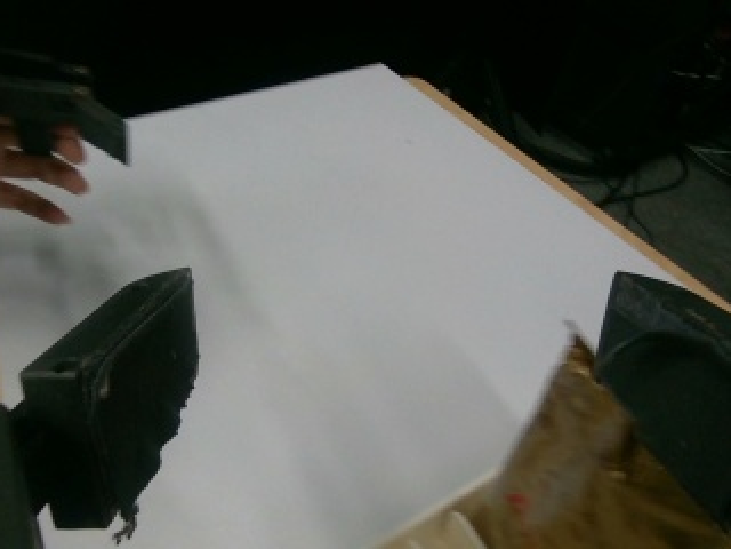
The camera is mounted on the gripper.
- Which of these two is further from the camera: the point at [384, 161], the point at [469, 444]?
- The point at [384, 161].
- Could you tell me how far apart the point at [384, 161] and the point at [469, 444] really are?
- 31.0 centimeters.
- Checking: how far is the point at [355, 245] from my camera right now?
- 43.2 centimeters.
